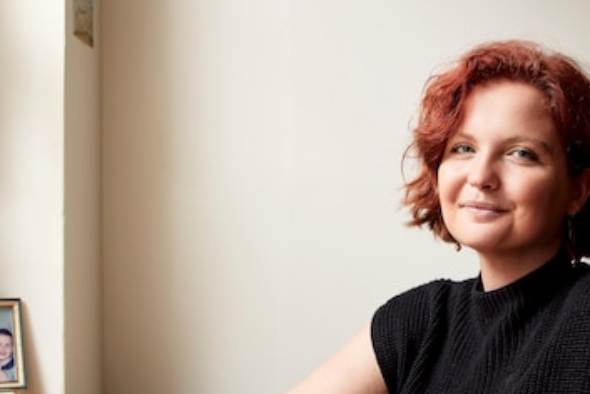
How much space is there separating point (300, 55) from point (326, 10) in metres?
0.12

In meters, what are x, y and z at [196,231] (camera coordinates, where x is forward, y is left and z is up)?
(2.30, 0.22, -0.08)

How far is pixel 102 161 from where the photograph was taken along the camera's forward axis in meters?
2.32

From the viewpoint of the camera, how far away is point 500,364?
1276 millimetres

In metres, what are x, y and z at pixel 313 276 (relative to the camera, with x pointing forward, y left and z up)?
(2.29, -0.04, -0.18)

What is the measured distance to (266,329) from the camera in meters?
2.29

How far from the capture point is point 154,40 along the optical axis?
2309 millimetres

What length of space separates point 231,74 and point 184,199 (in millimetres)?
299

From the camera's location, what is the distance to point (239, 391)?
229cm

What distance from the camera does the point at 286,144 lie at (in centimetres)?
229

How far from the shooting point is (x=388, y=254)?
227 cm

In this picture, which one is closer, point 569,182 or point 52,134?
point 569,182

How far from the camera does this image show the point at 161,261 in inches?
90.8

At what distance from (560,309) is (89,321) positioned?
1.24 metres

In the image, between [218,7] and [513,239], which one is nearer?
[513,239]

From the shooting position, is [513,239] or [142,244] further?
[142,244]

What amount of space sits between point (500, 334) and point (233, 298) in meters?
1.08

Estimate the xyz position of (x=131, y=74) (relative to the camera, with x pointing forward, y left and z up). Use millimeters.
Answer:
(2313, 360, 273)

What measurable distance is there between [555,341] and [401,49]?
1192 mm

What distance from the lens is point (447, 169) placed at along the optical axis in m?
1.35

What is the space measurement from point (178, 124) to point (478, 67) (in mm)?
1079
